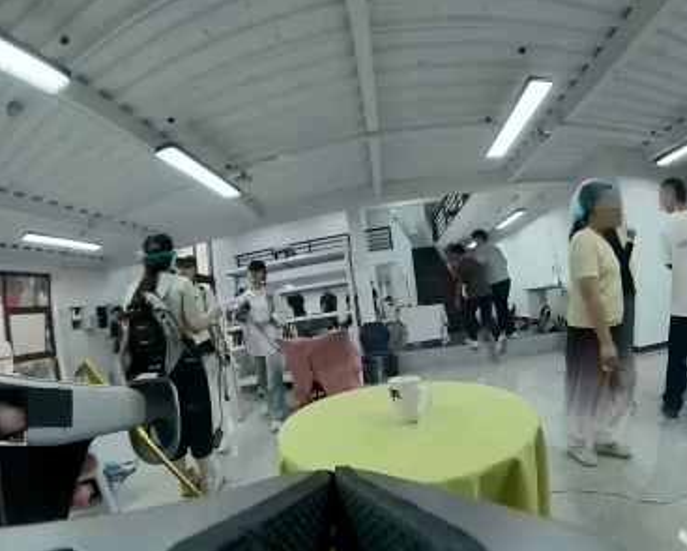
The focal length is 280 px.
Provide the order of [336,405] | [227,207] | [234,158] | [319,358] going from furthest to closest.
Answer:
[227,207] > [234,158] > [319,358] > [336,405]

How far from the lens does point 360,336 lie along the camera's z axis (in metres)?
3.970

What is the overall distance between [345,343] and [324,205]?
2842 mm

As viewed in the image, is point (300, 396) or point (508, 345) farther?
point (508, 345)

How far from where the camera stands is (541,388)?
2.490 meters

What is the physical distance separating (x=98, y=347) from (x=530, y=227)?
27.682 ft

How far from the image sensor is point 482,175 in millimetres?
4185

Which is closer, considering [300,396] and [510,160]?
[300,396]

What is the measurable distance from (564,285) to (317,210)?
438.1cm

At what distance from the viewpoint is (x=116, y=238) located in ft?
13.330

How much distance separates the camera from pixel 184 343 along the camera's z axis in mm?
1421

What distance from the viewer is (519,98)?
198.8 centimetres

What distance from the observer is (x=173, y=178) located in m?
3.178

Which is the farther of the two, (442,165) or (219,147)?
(442,165)

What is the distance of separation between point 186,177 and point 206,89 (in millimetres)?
1434

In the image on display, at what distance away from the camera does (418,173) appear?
4190 millimetres

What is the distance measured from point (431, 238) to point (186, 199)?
4.327m

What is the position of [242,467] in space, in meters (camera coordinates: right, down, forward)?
(-0.771, 1.426, 1.749)

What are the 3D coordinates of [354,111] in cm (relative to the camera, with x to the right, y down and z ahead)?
(11.7, -164.7, 273.2)

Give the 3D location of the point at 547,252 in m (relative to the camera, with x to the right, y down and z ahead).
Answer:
(3.742, -0.553, 4.673)

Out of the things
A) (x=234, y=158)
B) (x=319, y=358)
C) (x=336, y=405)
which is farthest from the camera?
(x=234, y=158)

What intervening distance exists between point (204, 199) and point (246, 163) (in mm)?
1067

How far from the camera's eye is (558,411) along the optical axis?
1.917 meters
